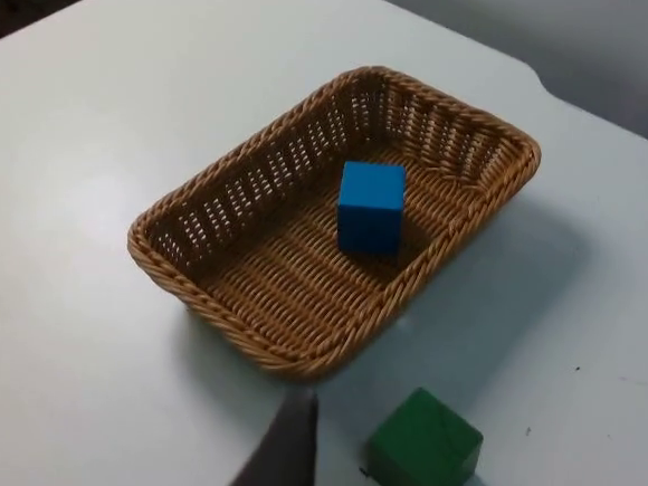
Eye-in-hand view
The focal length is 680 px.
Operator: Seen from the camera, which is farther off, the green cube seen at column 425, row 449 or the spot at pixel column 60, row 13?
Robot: The spot at pixel column 60, row 13.
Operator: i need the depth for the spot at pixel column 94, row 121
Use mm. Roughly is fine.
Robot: 695 millimetres.
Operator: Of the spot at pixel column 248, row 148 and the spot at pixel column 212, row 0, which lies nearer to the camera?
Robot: The spot at pixel column 248, row 148.
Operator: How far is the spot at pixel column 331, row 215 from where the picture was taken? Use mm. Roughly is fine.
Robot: 586 millimetres.
